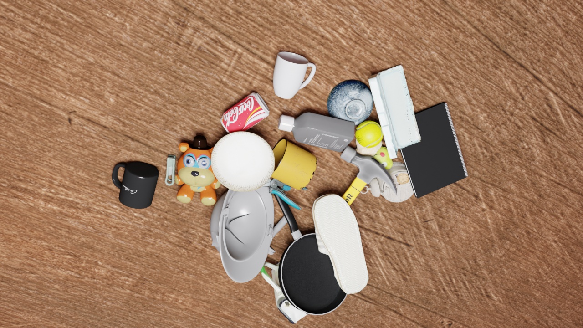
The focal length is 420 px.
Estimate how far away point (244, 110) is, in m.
0.941
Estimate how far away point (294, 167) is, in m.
0.985
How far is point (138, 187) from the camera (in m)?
0.972
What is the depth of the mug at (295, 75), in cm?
95.4
